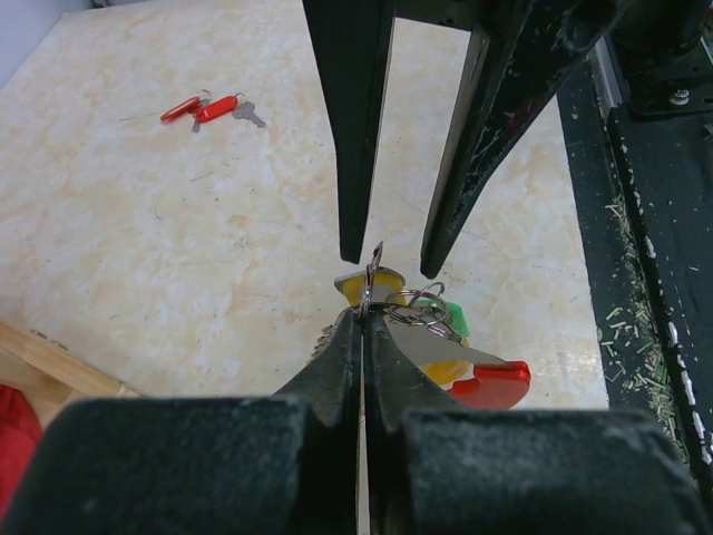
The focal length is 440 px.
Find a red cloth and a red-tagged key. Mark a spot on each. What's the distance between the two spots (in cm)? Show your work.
Red cloth: at (20, 431), depth ≈ 28.7 cm
Red-tagged key: at (226, 105), depth ≈ 46.8 cm
Difference in the image plane ≈ 29.6 cm
Depth difference = 46.8 - 28.7 = 18.1 cm
Straight-line distance = sqrt(difference in the image plane^2 + depth difference^2) = sqrt(29.6^2 + 18.1^2) = 34.7 cm
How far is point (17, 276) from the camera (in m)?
0.395
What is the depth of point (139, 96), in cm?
51.8
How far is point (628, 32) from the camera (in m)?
0.381
